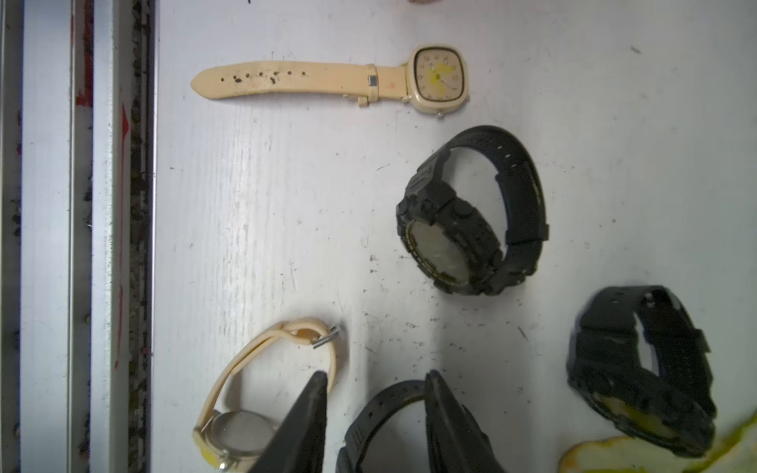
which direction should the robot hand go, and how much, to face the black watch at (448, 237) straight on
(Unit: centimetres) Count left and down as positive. -2.9, -3.8
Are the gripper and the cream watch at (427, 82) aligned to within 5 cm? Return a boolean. False
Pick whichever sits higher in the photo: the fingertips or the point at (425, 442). The fingertips
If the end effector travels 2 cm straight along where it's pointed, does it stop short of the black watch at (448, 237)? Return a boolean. True
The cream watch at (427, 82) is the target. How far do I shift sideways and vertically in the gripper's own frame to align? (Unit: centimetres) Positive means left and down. -2.6, -9.2
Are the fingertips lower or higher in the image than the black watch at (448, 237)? Lower
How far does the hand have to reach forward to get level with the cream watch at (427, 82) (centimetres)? 10.2
